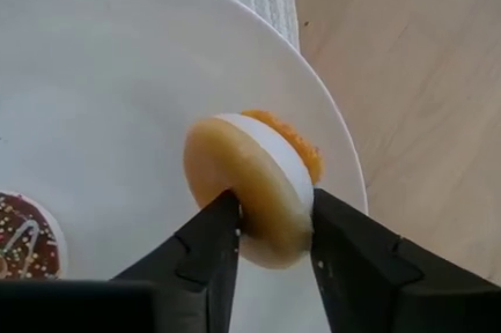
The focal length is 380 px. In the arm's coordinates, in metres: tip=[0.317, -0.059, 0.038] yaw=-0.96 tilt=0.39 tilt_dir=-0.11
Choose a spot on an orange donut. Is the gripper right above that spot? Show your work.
Orange donut: pixel (259, 187)
Spot straight below the gripper: (261, 204)
Gap right in the image ≈ -0.007 m
Gap up in the image ≈ 0.009 m
Image right, in the arm's axes = (cos(yaw), sin(yaw)) = (cos(-0.96), sin(-0.96)) = (0.574, -0.819)
Image up, in the arm's axes = (-sin(yaw), cos(yaw)) = (0.819, 0.574)
Move = gap right * image right + gap up * image up = -0.007 * (0.574, -0.819) + 0.009 * (0.819, 0.574) = (0.003, 0.011) m
New position = tip + move = (0.317, -0.059) + (0.003, 0.011) = (0.320, -0.048) m
Length of the move = sqrt(0.003^2 + 0.011^2) = 0.011 m
Lined up (within 0.02 m)? 0.011 < 0.02, so yes
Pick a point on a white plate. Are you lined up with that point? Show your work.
White plate: pixel (27, 89)
Spot straight below the gripper: (261, 204)
Gap right in the image ≈ -0.068 m
Gap up in the image ≈ 0.034 m
Image right, in the arm's axes = (cos(yaw), sin(yaw)) = (cos(-0.96), sin(-0.96)) = (0.574, -0.819)
Image up, in the arm's axes = (-sin(yaw), cos(yaw)) = (0.819, 0.574)
Move = gap right * image right + gap up * image up = -0.068 * (0.574, -0.819) + 0.034 * (0.819, 0.574) = (-0.011, 0.075) m
New position = tip + move = (0.317, -0.059) + (-0.011, 0.075) = (0.306, 0.016) m
Length of the move = sqrt((-0.011)^2 + 0.075^2) = 0.076 m
Lined up (within 0.02 m)? 0.076 >= 0.02, so no
